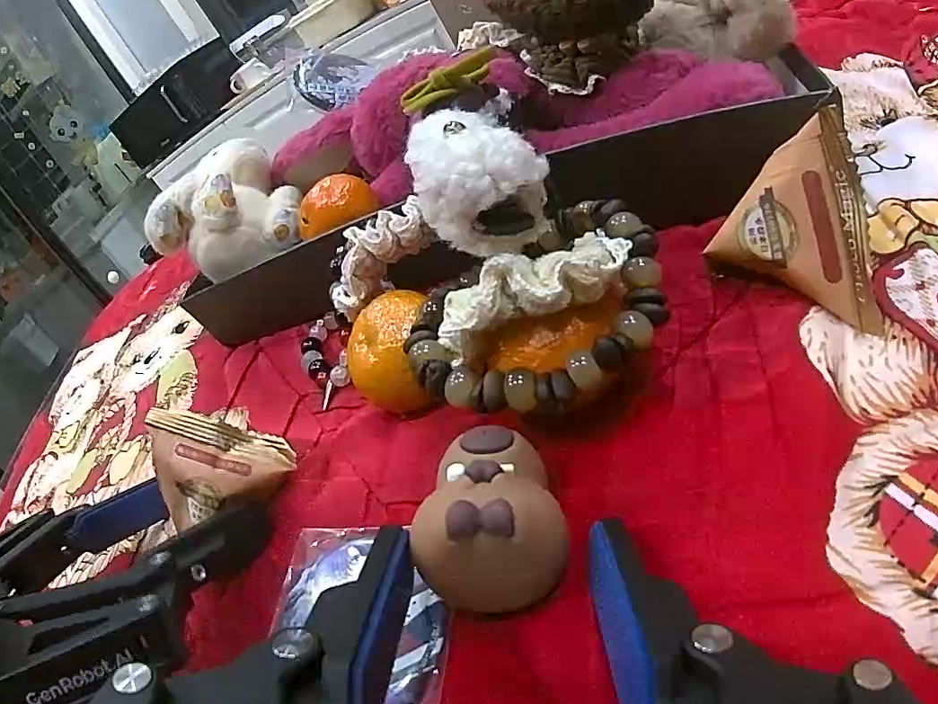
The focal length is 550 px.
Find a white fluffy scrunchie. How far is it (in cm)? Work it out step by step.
Pixel: (514, 284)
Edge pixels: (440, 326), (628, 241)
Apparent span = sqrt((628 - 440)**2 + (326 - 241)**2) = 206 px
Real span ~ 5.2 cm
Depth = focal length * real span / apparent span = 550 * 5.2 / 206 = 13.9 cm
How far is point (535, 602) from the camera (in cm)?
12.1
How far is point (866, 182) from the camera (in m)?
0.154
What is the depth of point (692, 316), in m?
0.154
